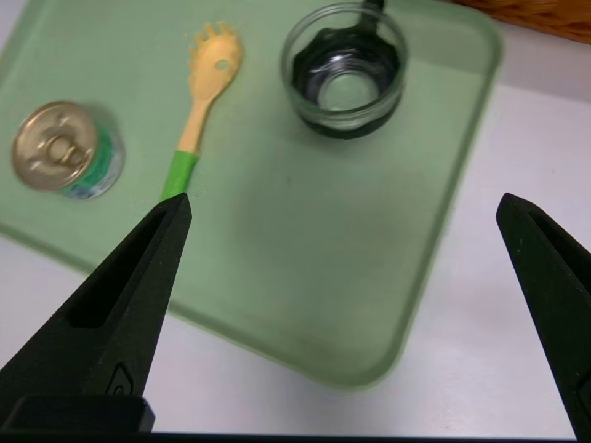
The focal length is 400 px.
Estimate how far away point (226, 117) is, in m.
0.297
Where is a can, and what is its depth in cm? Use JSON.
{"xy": [68, 151], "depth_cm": 27.3}
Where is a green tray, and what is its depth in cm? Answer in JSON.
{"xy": [319, 210], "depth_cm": 27.2}
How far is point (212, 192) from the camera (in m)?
0.287
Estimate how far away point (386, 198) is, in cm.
26.7
